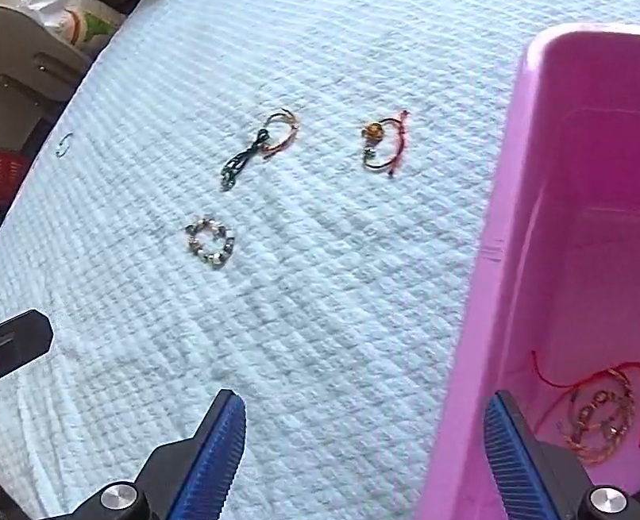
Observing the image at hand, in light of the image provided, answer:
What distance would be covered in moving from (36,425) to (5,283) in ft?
1.032

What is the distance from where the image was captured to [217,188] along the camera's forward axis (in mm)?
592

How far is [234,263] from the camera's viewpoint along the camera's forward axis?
525mm

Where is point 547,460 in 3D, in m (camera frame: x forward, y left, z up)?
(0.083, -0.045, -0.039)

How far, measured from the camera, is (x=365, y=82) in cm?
56.0

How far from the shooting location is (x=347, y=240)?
0.474 meters

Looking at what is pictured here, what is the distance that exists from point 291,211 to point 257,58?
302 mm

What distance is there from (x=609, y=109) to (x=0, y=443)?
853 millimetres

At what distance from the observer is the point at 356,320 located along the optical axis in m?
0.430

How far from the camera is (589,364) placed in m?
0.329

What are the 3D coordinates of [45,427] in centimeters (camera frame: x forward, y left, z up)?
(55.7, 37.6, -21.7)

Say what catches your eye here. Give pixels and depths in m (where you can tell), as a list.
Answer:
- charm (386, 144): 0.505 m
- dark tassel (260, 140): 0.582 m
- thin ring (66, 144)
- pink tub (521, 194): 0.221 m

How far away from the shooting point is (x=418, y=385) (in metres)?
0.383

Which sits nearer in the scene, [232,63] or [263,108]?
[263,108]

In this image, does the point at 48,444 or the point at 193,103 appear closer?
the point at 48,444

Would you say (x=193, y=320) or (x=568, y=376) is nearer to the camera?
(x=568, y=376)

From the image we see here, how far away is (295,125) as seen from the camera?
0.575m

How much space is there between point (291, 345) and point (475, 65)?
36.4 cm
